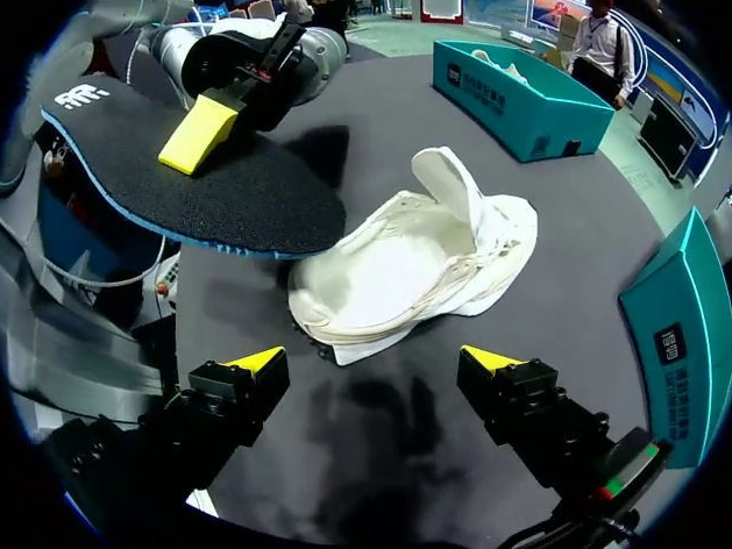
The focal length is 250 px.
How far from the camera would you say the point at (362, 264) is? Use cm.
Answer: 20.9 centimeters
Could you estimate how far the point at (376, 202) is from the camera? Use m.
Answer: 0.332 meters
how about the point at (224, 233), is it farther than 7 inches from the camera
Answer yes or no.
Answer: No
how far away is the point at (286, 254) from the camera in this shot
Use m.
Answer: 0.101 meters
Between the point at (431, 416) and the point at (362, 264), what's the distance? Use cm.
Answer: 16.6 centimeters
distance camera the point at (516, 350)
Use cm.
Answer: 22.6 centimeters
